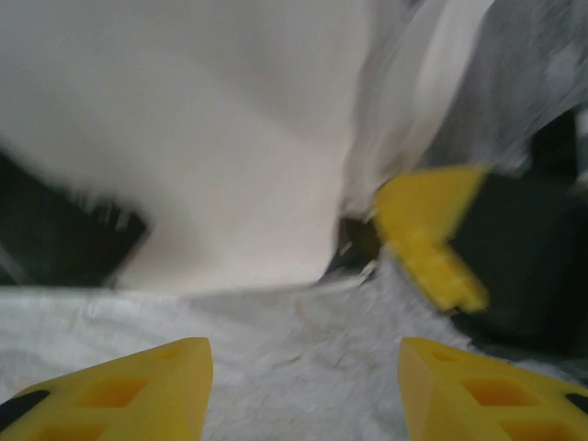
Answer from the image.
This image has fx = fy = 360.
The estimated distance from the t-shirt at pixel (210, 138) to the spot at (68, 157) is 5 cm.
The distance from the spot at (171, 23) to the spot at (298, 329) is 18 cm.
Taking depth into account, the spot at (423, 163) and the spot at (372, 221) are 7 cm apart.
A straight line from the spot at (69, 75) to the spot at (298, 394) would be 24 cm long.
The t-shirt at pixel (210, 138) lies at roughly 14 cm from the camera.
